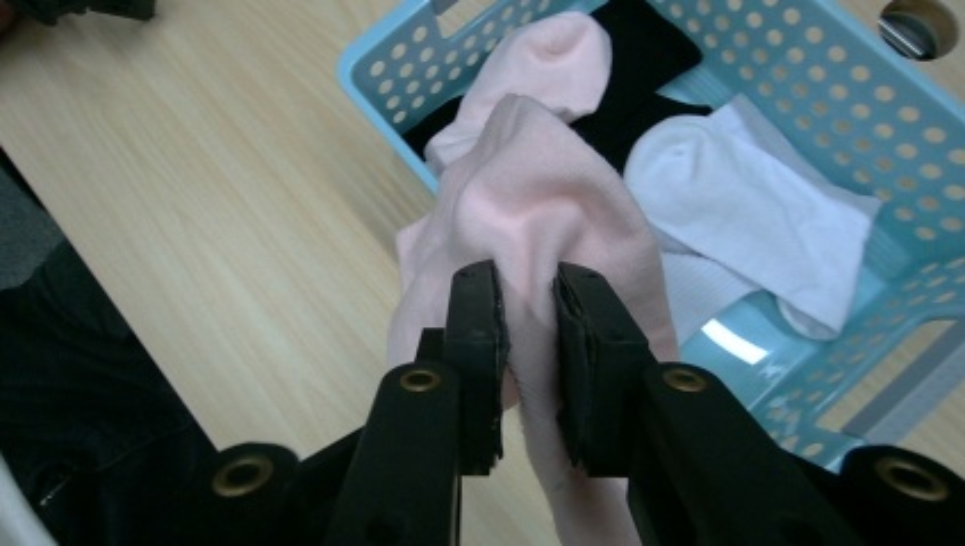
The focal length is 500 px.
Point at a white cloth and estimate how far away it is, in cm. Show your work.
Position in the image: (765, 230)
Opposite edges: (724, 108), (800, 332)
Size in pixels = sqrt((800 - 724)**2 + (332 - 108)**2) = 237 px
True size ~ 14.0 cm
Distance from the camera = focal length * true size / size in pixels = 500 * 14.0 / 237 = 29.5 cm
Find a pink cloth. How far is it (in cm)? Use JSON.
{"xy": [538, 210], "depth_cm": 11.4}
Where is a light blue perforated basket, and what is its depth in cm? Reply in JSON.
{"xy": [872, 121], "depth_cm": 25.8}
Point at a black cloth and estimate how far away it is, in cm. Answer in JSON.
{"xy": [105, 444], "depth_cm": 31.8}
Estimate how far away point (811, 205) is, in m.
0.282
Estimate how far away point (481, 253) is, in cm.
11.7
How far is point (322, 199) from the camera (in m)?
0.324
